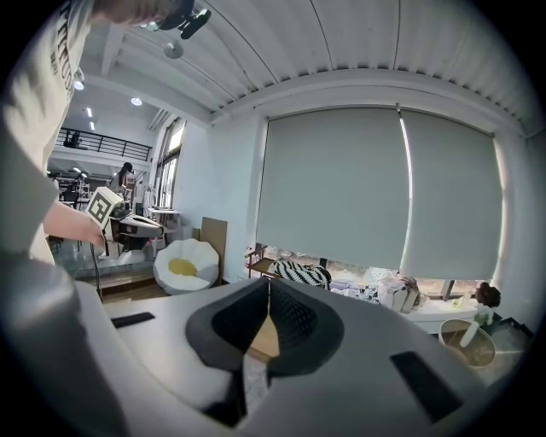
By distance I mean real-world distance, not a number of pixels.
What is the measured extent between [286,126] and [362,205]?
4.391 ft

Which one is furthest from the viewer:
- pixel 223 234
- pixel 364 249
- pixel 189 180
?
pixel 189 180

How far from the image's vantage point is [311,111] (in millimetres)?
1320

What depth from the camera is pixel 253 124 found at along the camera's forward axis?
1.52 m

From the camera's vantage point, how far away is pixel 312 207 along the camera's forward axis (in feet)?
4.48

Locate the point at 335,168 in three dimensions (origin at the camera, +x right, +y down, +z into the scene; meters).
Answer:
(0.685, -0.521, 1.234)

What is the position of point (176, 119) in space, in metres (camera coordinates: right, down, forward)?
(-4.039, -4.190, 3.989)

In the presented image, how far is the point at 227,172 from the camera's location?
5.729ft

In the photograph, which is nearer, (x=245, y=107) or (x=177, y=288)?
(x=177, y=288)

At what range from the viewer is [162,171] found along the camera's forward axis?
4164mm

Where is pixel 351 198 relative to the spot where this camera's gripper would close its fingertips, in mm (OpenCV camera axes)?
(820, -248, 1059)

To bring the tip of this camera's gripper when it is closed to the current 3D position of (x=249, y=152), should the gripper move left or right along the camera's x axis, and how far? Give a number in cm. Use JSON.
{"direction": "left", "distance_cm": 26.6}

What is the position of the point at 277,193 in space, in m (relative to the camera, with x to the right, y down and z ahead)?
(0.085, -0.304, 1.579)

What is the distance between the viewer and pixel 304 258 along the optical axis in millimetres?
1745

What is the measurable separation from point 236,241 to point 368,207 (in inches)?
61.57

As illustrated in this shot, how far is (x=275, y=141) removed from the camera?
5.180 feet

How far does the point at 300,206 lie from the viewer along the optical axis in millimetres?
1433

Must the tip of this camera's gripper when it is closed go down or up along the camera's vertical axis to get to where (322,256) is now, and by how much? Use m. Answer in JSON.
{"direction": "down", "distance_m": 0.364}

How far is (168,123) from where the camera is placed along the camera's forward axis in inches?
164.31

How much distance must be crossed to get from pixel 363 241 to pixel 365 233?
0.09 meters

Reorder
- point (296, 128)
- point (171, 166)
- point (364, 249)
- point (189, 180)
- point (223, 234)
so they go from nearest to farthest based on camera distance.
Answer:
point (364, 249)
point (296, 128)
point (223, 234)
point (189, 180)
point (171, 166)

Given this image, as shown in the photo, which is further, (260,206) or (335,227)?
(260,206)

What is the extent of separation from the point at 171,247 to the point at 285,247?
1630 mm

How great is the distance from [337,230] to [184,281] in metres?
1.83

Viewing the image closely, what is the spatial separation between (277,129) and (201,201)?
65.34 inches

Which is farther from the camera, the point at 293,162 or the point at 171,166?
the point at 171,166

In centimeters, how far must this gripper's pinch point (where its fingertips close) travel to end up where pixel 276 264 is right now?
109.8
